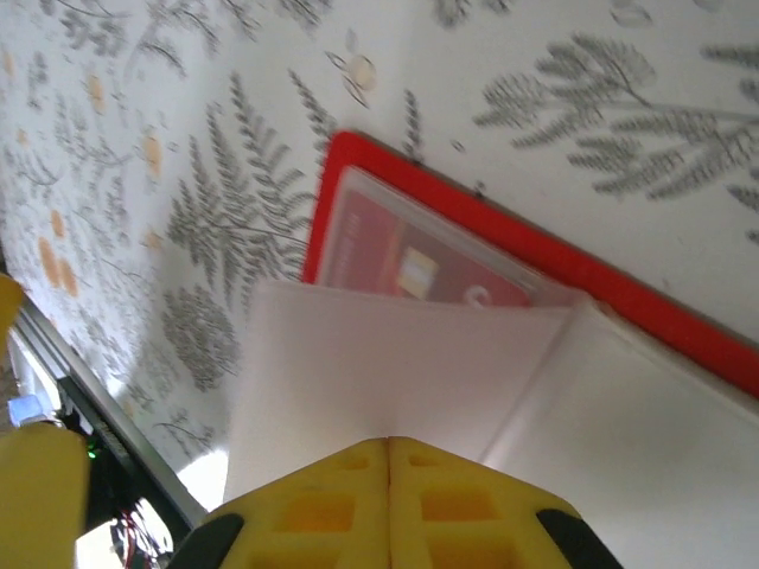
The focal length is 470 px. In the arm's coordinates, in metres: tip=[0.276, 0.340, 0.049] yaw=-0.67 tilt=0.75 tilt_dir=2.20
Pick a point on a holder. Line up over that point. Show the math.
Holder: at (534, 249)
Going straight down, the gripper lands at: (441, 422)
Error right in the image: about 0.014 m
Error up in the image: about 0.040 m
Image right, in the arm's axes = (cos(yaw), sin(yaw)) = (cos(-0.67), sin(-0.67)) = (0.784, -0.621)
Image up, in the arm's axes = (-sin(yaw), cos(yaw)) = (0.621, 0.784)
Move = error right * image right + error up * image up = 0.014 * (0.784, -0.621) + 0.040 * (0.621, 0.784) = (0.036, 0.023) m
Target = tip + move = (0.276, 0.340) + (0.036, 0.023) = (0.312, 0.363) m
Distance to move = sqrt(0.036^2 + 0.023^2) = 0.043 m
Lined up already (within 0.02 m)? 0.043 >= 0.02, so no
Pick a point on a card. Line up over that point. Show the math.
Card: at (409, 267)
Going straight down, the gripper lands at: (441, 422)
Error right in the image: about -0.017 m
Error up in the image: about 0.033 m
Image right, in the arm's axes = (cos(yaw), sin(yaw)) = (cos(-0.67), sin(-0.67)) = (0.784, -0.621)
Image up, in the arm's axes = (-sin(yaw), cos(yaw)) = (0.621, 0.784)
Move = error right * image right + error up * image up = -0.017 * (0.784, -0.621) + 0.033 * (0.621, 0.784) = (0.007, 0.036) m
Target = tip + move = (0.276, 0.340) + (0.007, 0.036) = (0.283, 0.376) m
Distance to move = sqrt(0.007^2 + 0.036^2) = 0.037 m
Lined up already (within 0.02 m)? 0.037 >= 0.02, so no
